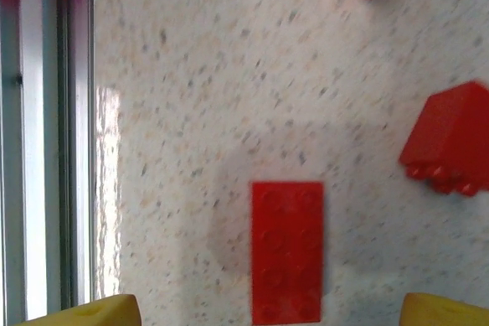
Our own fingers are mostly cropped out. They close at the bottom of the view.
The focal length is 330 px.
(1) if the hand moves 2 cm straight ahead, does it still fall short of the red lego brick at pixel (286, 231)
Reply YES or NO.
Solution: YES
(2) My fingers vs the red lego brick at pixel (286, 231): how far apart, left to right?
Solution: 0.8 cm right
